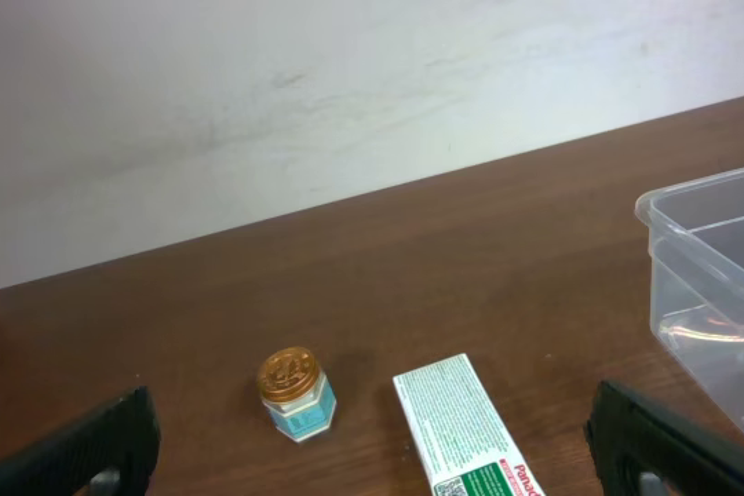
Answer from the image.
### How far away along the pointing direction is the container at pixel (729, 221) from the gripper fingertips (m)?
0.190 m.

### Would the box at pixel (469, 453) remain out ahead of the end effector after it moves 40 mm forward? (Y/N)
Y.

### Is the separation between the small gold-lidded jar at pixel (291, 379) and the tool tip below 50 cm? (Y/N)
Y.

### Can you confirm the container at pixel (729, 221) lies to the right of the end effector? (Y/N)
Y.

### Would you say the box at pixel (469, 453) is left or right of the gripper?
Right.

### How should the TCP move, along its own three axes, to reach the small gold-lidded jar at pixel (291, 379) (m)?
Left: 0.053 m; down: 0.125 m; forward: 0.145 m.

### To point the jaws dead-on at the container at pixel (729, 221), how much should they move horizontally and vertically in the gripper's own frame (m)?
Right: 0.224 m; down: 0.036 m.

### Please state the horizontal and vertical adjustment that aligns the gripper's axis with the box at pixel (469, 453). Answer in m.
Right: 0.048 m; down: 0.123 m.

